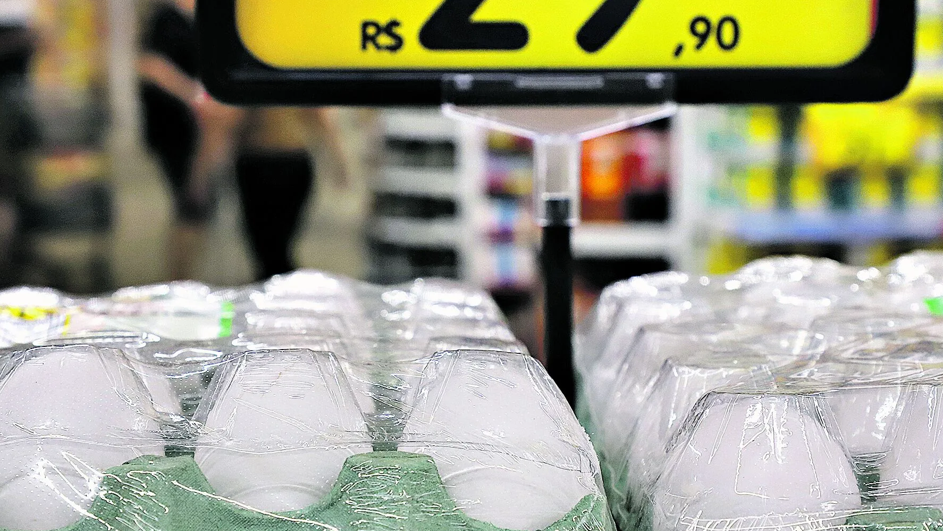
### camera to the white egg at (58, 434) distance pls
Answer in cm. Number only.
37.1

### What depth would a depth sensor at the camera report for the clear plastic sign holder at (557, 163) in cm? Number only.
42.0

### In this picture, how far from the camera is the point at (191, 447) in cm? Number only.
37.3

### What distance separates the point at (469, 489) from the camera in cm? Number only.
36.8

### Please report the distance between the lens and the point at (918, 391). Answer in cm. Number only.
37.5

